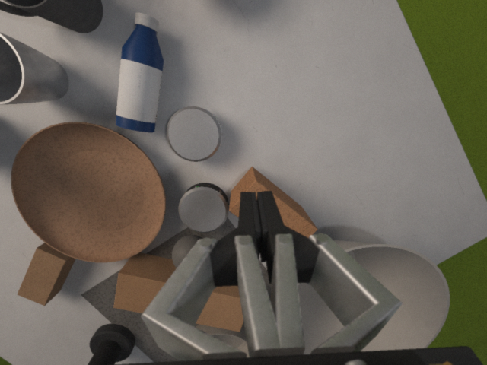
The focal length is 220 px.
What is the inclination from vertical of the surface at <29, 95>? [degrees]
6
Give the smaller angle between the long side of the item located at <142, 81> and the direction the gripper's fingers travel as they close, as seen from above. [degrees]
75
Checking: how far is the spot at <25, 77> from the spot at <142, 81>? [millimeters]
130
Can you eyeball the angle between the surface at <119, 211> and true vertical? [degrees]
90
